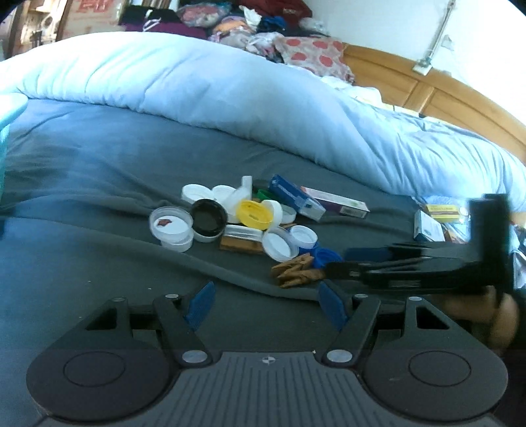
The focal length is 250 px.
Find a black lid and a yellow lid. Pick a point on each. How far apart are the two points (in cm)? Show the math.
Black lid: at (209, 215), depth: about 25.2 cm
Yellow lid: at (252, 214), depth: about 26.5 cm
Difference across the image: about 4.5 cm
Depth difference = 26.5 - 25.2 = 1.3 cm
Distance = sqrt(difference across the image^2 + depth difference^2) = sqrt(4.5^2 + 1.3^2) = 4.7 cm
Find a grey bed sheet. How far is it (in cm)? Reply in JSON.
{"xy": [88, 174], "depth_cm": 25.0}
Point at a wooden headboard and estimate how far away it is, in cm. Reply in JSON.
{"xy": [437, 95], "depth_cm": 85.0}
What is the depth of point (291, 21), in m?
1.33
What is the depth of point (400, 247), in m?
0.26
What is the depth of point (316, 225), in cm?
34.4
